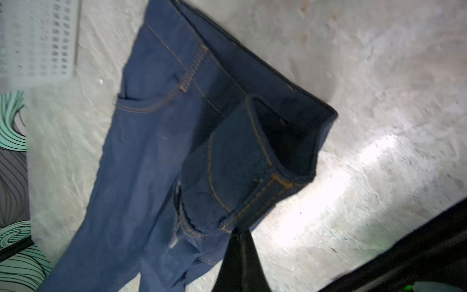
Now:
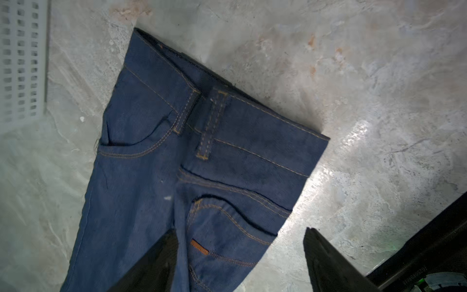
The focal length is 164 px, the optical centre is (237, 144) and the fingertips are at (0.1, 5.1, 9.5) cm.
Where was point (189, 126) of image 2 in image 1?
[195, 84]
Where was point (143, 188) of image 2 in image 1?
[149, 143]
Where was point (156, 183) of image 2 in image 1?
[161, 139]
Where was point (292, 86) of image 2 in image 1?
[283, 56]
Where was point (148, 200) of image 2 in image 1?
[152, 155]
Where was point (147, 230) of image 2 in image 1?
[149, 186]
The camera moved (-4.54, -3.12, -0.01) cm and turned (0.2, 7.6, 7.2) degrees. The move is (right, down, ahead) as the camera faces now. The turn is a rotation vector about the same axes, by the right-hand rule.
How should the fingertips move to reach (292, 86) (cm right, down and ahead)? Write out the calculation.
Match in image 1: (283, 56)
Lens distortion: small
Without the rotation = (283, 56) rotated by (-0.2, -7.6, -7.2) degrees = (249, 55)
Disparity in x = 249 - 292 = -43 px
Pixels from centre = 249 - 237 = 12 px
Depth = (focal length * move right - pixels from centre * move ahead) / disparity = (164 * (-4.54) - 12 * (-0.01)) / (-43) = (-744.56 - (-0.12)) / (-43) = -744.44 / (-43) = 17.3 cm
Right of the camera ~ 5.9 cm
Down from the camera ~ -5.7 cm
From the fingertips = (right, down, depth) - fingertips = (5.9, -5.7, 17.3) - (0.1, 5.1, 9.5) = (5.8, -10.8, 7.8) cm
Between the fingers? no
